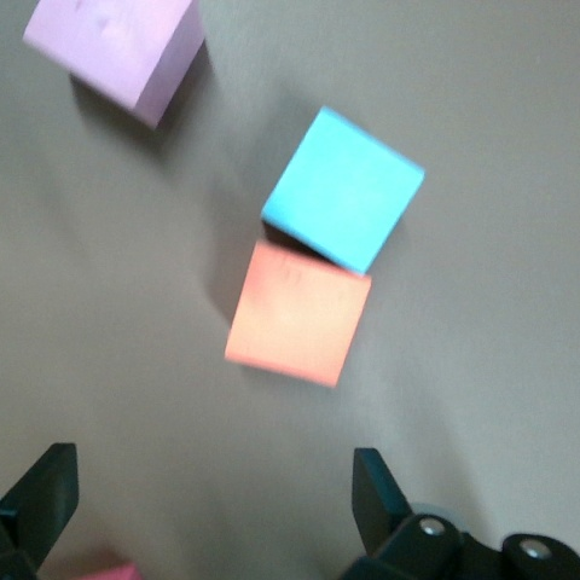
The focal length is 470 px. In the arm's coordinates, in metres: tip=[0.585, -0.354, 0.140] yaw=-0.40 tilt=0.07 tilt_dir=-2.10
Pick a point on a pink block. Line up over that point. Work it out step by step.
Pink block: pixel (115, 50)
Spot straight below the gripper: (231, 354)
Error right in the picture ~ -0.049 m
Error up in the picture ~ 0.168 m
Picture right, in the arm's axes = (cos(yaw), sin(yaw)) = (cos(-0.40), sin(-0.40)) = (0.921, -0.389)
Picture up, in the arm's axes = (-sin(yaw), cos(yaw)) = (0.389, 0.921)
Move = error right * picture right + error up * picture up = -0.049 * (0.921, -0.389) + 0.168 * (0.389, 0.921) = (0.020, 0.174) m
New position = tip + move = (0.585, -0.354) + (0.020, 0.174) = (0.605, -0.180) m
Length of the move = sqrt(0.020**2 + 0.174**2) = 0.175 m
Lined up before the move (within 0.02 m)? 0.175 >= 0.02, so no
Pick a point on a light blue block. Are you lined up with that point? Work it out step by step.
Light blue block: pixel (342, 189)
Spot straight below the gripper: (231, 354)
Error right in the picture ~ 0.059 m
Error up in the picture ~ 0.101 m
Picture right, in the arm's axes = (cos(yaw), sin(yaw)) = (cos(-0.40), sin(-0.40)) = (0.921, -0.389)
Picture up, in the arm's axes = (-sin(yaw), cos(yaw)) = (0.389, 0.921)
Move = error right * picture right + error up * picture up = 0.059 * (0.921, -0.389) + 0.101 * (0.389, 0.921) = (0.094, 0.070) m
New position = tip + move = (0.585, -0.354) + (0.094, 0.070) = (0.679, -0.284) m
Length of the move = sqrt(0.094**2 + 0.070**2) = 0.117 m
Lined up (within 0.02 m)? 0.117 >= 0.02, so no
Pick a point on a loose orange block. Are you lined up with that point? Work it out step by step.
Loose orange block: pixel (299, 314)
Spot straight below the gripper: (231, 354)
Error right in the picture ~ 0.038 m
Error up in the picture ~ 0.038 m
Picture right, in the arm's axes = (cos(yaw), sin(yaw)) = (cos(-0.40), sin(-0.40)) = (0.921, -0.389)
Picture up, in the arm's axes = (-sin(yaw), cos(yaw)) = (0.389, 0.921)
Move = error right * picture right + error up * picture up = 0.038 * (0.921, -0.389) + 0.038 * (0.389, 0.921) = (0.050, 0.020) m
New position = tip + move = (0.585, -0.354) + (0.050, 0.020) = (0.635, -0.334) m
Length of the move = sqrt(0.050**2 + 0.020**2) = 0.054 m
Lined up (within 0.02 m)? 0.054 >= 0.02, so no
